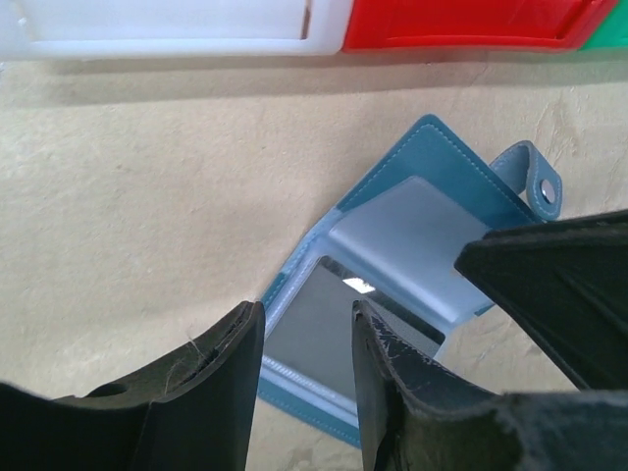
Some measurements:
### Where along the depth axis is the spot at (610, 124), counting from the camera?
24.7 centimeters from the camera.

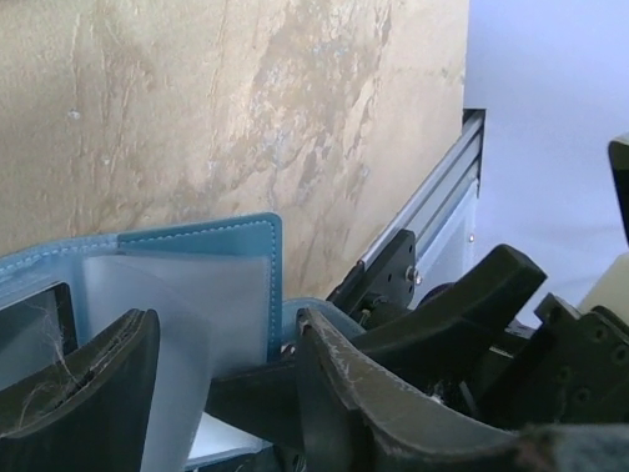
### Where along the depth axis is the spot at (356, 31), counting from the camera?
30.6 centimeters from the camera.

